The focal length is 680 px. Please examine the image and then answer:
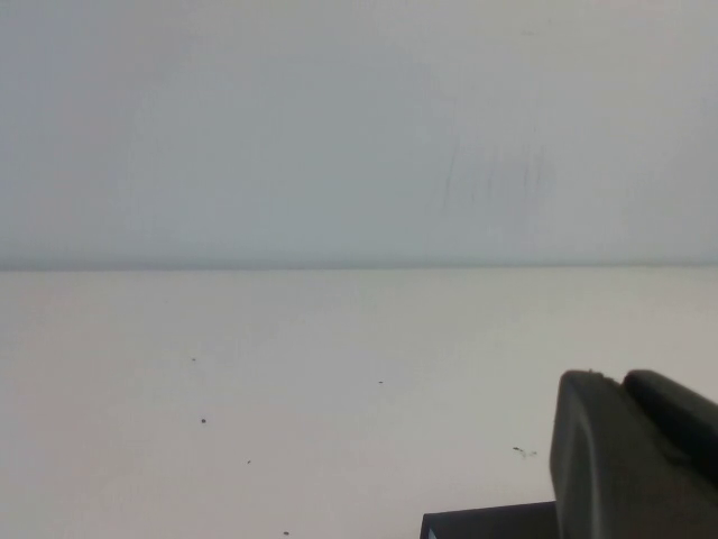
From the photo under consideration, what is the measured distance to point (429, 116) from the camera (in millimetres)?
726

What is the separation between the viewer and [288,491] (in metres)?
0.410

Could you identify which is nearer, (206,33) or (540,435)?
(540,435)

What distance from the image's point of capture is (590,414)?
0.310ft

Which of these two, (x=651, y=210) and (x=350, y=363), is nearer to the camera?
(x=350, y=363)

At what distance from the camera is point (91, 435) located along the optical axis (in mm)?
452

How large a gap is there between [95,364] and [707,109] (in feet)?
2.347

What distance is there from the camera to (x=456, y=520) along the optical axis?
1.116 feet

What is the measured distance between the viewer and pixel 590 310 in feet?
2.341

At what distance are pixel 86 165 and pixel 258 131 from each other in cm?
17.4

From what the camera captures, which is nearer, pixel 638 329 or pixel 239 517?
pixel 239 517

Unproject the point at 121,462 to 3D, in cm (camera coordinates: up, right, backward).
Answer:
(-11.5, -14.6, -42.7)

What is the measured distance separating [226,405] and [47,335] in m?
0.197

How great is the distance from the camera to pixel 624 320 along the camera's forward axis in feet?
2.271

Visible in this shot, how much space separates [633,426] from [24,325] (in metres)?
0.608

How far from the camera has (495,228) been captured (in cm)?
80.2

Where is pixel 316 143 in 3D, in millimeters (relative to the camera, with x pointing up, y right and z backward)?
(143, -40, -716)

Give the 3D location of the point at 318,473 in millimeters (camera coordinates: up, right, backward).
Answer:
(-122, -23, -427)

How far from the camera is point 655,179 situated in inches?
32.22

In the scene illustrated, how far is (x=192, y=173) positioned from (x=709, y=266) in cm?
65.3

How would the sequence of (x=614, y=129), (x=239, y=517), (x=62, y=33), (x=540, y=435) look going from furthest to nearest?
1. (x=614, y=129)
2. (x=62, y=33)
3. (x=540, y=435)
4. (x=239, y=517)

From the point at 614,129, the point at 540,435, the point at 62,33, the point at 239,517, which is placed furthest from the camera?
the point at 614,129

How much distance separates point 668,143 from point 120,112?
611 mm
